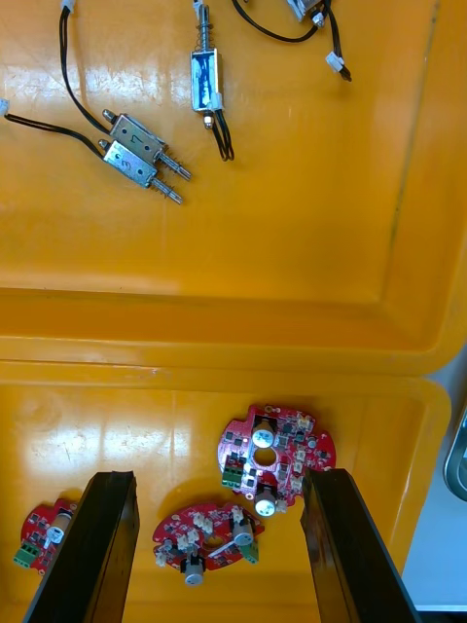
Is it the spot at pixel <190, 91> or the spot at pixel <446, 562> that's closer to the camera? Answer: spot at pixel <190, 91>
How far is the spot at pixel <190, 91> from the spot at pixel <339, 286>, in metres? Digits only. Answer: 0.156
How far is the spot at pixel <51, 294> from me, looking through this camera, in metres? Digits only. Answer: 0.255
how far is the spot at pixel <271, 204> from the spot at pixel <260, 475> in real life
Measure in metres. Digits only. Answer: 0.209
